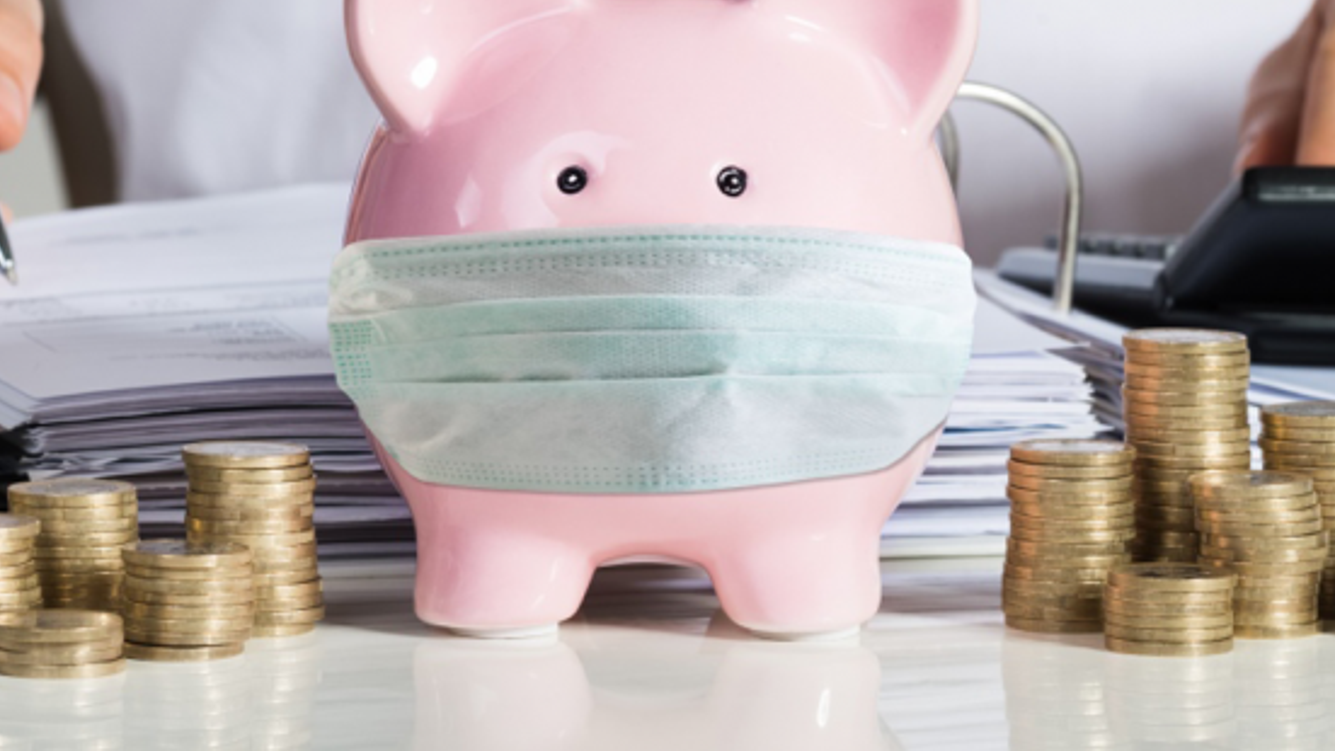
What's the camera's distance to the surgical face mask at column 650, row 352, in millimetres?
509
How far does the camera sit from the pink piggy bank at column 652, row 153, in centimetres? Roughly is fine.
51
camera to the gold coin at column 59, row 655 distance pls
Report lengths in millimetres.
508
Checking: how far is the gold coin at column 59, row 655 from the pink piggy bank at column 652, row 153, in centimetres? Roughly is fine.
14
